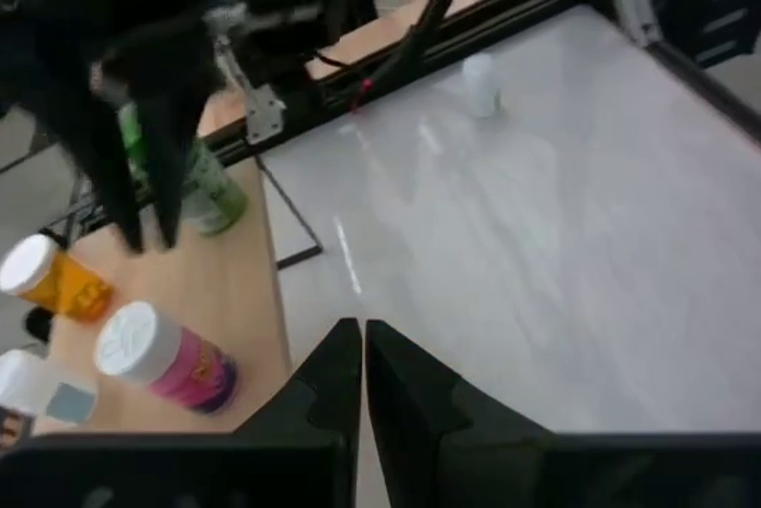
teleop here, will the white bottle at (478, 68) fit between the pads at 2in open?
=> yes
